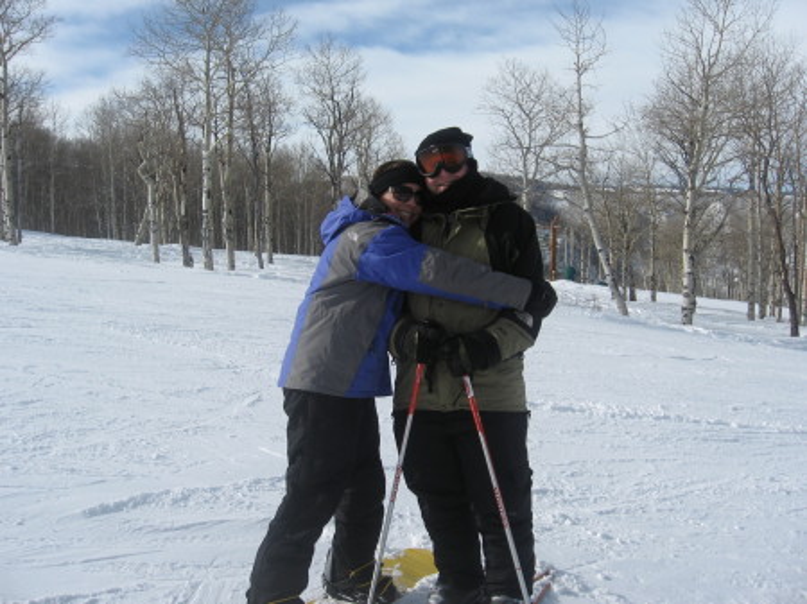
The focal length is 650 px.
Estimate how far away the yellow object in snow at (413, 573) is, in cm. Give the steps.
Endpoints: (383, 573), (433, 555)
True size: about 27.0 cm
Size in the image = sqrt((433 - 383)^2 + (573 - 555)^2) = 53 px
Depth = focal length * true size / size in the image = 650 * 27.0 / 53 = 331.1 cm
